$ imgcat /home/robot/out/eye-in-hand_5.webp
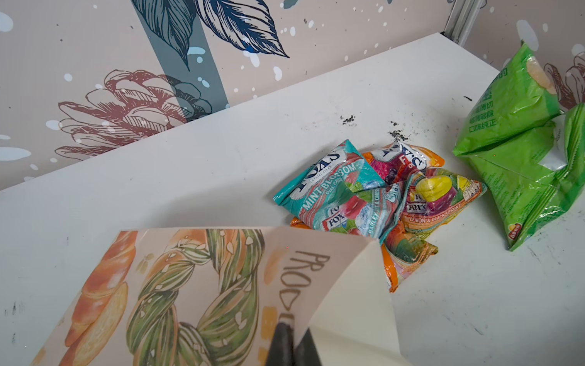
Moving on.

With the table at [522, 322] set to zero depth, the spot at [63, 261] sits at 3 inches.
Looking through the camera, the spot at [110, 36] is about 15 inches away.
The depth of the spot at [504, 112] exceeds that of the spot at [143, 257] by 6 inches.
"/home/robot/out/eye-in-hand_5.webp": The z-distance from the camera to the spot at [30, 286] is 13 inches.
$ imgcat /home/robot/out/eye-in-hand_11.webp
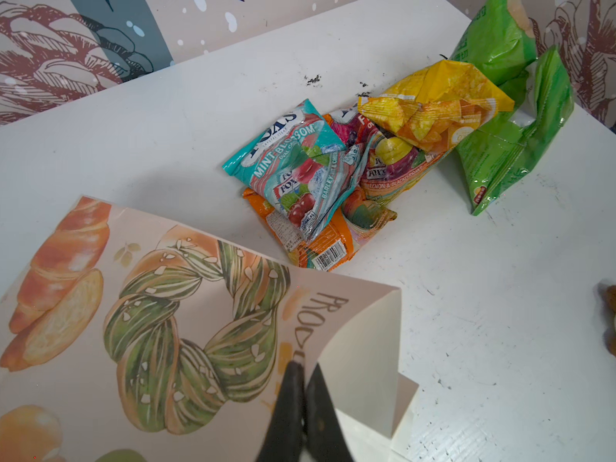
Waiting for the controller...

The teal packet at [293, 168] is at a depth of 11 inches.
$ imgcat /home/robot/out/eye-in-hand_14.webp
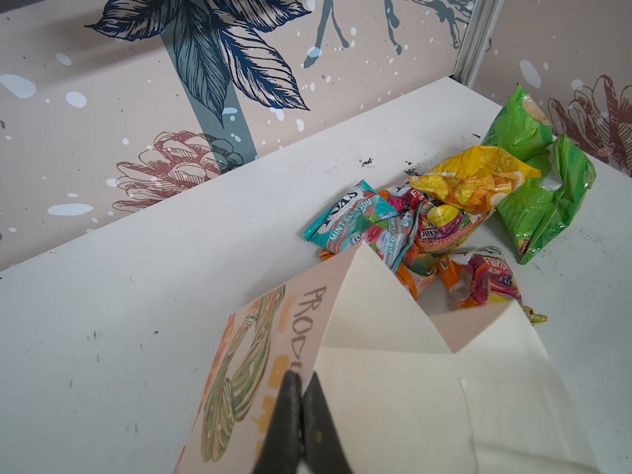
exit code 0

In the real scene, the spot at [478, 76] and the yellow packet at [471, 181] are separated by 20 inches, point to point.
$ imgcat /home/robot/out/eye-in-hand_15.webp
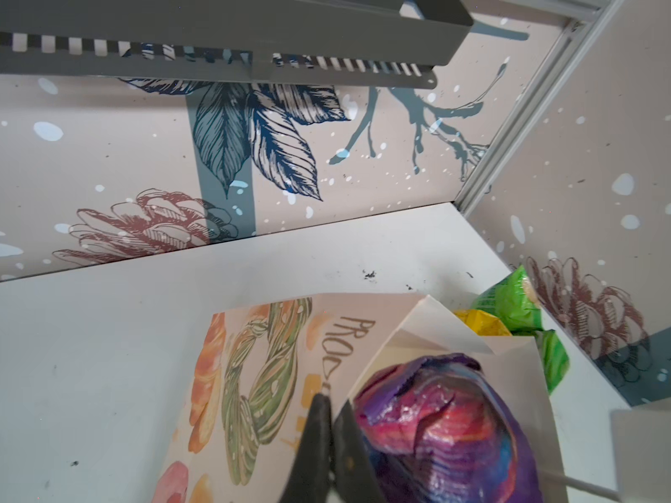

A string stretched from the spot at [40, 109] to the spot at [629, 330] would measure 37 inches.
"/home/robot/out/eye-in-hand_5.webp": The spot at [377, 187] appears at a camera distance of 13 inches.
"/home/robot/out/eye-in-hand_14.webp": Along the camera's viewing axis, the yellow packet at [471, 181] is 14 inches out.
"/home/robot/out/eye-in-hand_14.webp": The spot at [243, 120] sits 21 inches from the camera.
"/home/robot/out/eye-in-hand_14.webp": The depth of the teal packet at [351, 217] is 16 inches.
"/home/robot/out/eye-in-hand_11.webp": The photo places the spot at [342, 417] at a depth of 4 inches.
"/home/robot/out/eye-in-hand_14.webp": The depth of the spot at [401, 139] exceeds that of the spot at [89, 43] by 9 inches.
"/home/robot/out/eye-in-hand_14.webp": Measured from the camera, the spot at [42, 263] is 18 inches away.
